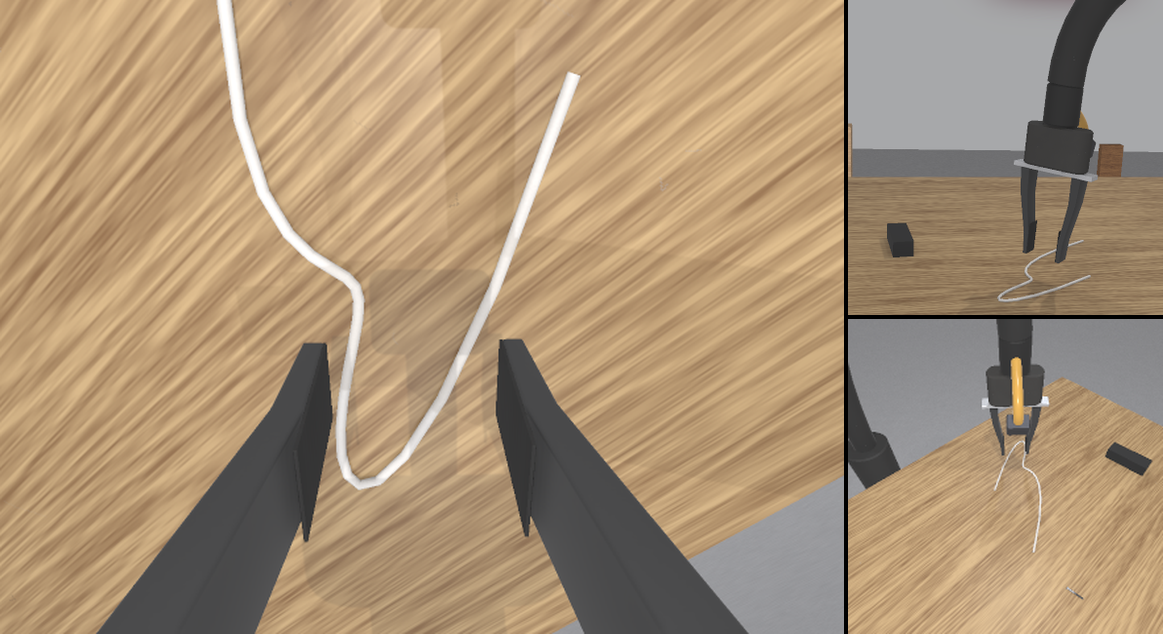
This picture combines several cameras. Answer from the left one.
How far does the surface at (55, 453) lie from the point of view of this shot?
~20.9 centimetres
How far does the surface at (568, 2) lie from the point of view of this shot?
~14.3 centimetres
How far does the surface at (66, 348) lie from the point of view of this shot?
~19.0 centimetres
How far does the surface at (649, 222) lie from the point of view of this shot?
~16.7 centimetres
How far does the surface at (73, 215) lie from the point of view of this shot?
~17.0 centimetres
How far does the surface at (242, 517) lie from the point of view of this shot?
~8.6 centimetres
